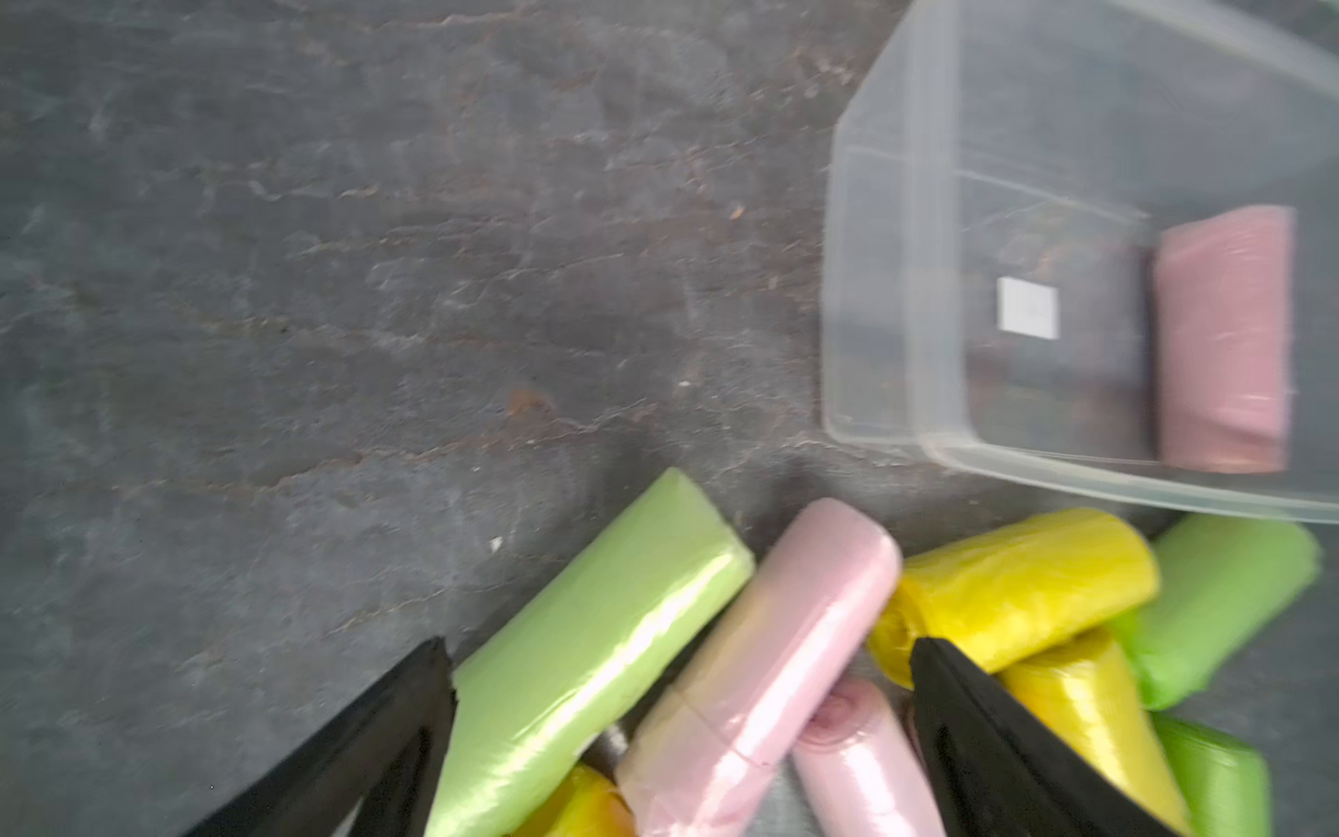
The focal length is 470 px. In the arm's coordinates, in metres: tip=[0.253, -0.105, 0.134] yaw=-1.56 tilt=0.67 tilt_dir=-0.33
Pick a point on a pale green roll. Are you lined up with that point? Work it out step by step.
Pale green roll: at (595, 646)
Going straight down, the gripper lands at: (618, 584)
Gap right in the image: about -0.008 m
Gap up in the image: about -0.021 m
Image right, in the arm's axes = (cos(yaw), sin(yaw)) = (cos(-1.56), sin(-1.56)) = (0.011, -1.000)
Image up, in the arm's axes = (-sin(yaw), cos(yaw)) = (1.000, 0.011)
Move = gap right * image right + gap up * image up = -0.008 * (0.011, -1.000) + (-0.021) * (1.000, 0.011) = (-0.021, 0.008) m
Target = tip + move = (0.253, -0.105) + (-0.021, 0.008) = (0.232, -0.097) m
Length of the move = sqrt((-0.021)^2 + 0.008^2) = 0.022 m
Lined up (within 0.02 m)? 0.022 >= 0.02, so no
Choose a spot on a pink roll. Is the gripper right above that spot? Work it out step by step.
Pink roll: at (760, 651)
Going straight down, the gripper lands at: (618, 584)
Gap right in the image: about 0.057 m
Gap up in the image: about -0.027 m
Image right, in the arm's axes = (cos(yaw), sin(yaw)) = (cos(-1.56), sin(-1.56)) = (0.011, -1.000)
Image up, in the arm's axes = (-sin(yaw), cos(yaw)) = (1.000, 0.011)
Move = gap right * image right + gap up * image up = 0.057 * (0.011, -1.000) + (-0.027) * (1.000, 0.011) = (-0.026, -0.057) m
Target = tip + move = (0.253, -0.105) + (-0.026, -0.057) = (0.227, -0.162) m
Length of the move = sqrt((-0.026)^2 + (-0.057)^2) = 0.063 m
Lined up (within 0.02 m)? 0.063 >= 0.02, so no
